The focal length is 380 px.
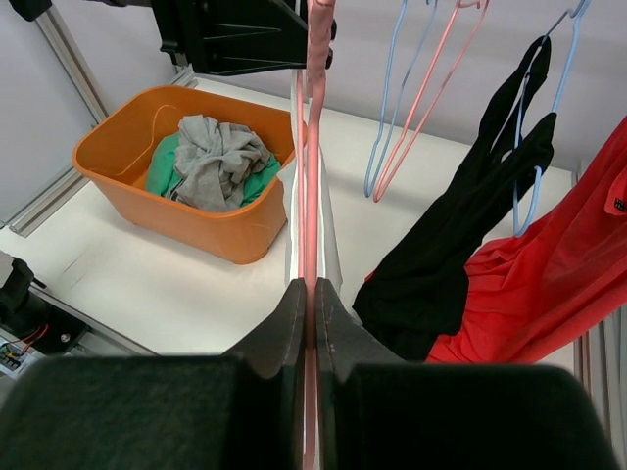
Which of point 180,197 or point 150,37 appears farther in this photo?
point 150,37

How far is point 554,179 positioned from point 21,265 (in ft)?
3.244

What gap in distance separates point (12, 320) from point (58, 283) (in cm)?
12.1

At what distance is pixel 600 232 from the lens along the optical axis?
0.480 meters

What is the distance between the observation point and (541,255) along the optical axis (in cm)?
60.8

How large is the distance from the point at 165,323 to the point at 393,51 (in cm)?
70.3

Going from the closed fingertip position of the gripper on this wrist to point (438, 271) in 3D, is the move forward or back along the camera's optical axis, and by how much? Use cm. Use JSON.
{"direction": "forward", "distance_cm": 35.8}

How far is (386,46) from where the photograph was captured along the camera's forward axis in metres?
0.819

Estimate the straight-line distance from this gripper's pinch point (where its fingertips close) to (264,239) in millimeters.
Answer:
526

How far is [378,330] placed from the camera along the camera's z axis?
1.869ft

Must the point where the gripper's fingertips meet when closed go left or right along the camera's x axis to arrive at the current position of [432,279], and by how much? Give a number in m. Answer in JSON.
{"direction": "right", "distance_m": 0.160}

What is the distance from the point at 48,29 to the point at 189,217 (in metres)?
0.465

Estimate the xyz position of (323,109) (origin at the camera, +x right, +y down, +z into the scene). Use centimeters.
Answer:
(2.4, -33.8, 98.5)

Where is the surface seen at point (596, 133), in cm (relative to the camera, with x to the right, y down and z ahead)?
(56.7, -21.5, 76.2)

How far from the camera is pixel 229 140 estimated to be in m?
0.697

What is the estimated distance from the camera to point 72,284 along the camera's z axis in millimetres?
695

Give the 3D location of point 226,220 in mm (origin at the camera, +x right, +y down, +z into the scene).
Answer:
(-130, -29, 564)

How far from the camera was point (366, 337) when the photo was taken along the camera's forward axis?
8.8 cm

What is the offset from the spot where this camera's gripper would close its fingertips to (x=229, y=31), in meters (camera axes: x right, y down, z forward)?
(-0.049, -0.142, 0.076)

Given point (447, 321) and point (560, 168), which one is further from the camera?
point (560, 168)

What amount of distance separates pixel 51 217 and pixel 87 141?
22.6cm

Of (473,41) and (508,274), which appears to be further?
(473,41)

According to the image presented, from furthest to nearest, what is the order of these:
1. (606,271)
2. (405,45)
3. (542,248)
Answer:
(405,45)
(542,248)
(606,271)

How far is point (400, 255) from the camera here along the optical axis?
0.589 meters

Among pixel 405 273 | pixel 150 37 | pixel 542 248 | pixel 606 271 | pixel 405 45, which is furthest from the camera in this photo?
pixel 150 37

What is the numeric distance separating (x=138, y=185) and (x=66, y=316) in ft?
0.986

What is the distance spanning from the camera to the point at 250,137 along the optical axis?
71.4cm
